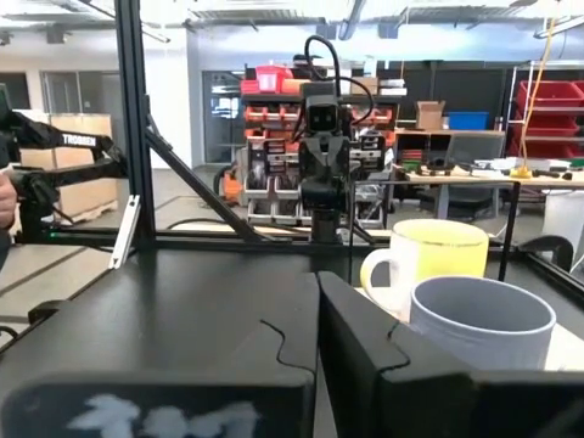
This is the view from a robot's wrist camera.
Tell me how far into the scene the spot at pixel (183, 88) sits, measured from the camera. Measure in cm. Around 465.0 centimeters
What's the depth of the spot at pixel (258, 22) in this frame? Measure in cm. Around 473.1 centimeters
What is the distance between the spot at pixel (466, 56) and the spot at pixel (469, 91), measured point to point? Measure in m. Around 0.655 meters
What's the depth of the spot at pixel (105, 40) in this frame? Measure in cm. Around 445.8 centimeters
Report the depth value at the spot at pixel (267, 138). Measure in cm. Around 244.7 centimeters
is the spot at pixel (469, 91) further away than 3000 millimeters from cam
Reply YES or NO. YES
